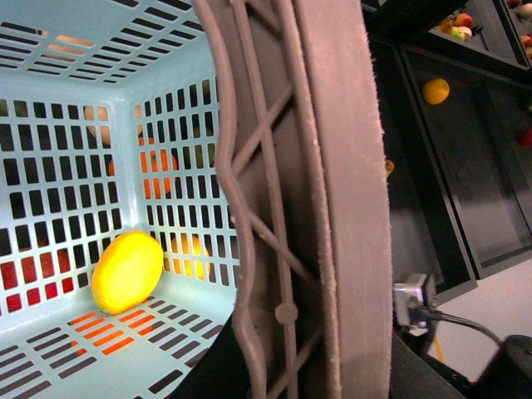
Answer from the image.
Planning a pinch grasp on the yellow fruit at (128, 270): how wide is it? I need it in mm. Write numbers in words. seventy-four millimetres
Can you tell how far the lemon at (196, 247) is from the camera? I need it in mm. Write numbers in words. three hundred twenty-nine millimetres
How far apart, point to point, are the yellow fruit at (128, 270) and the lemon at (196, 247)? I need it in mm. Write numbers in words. sixty-six millimetres
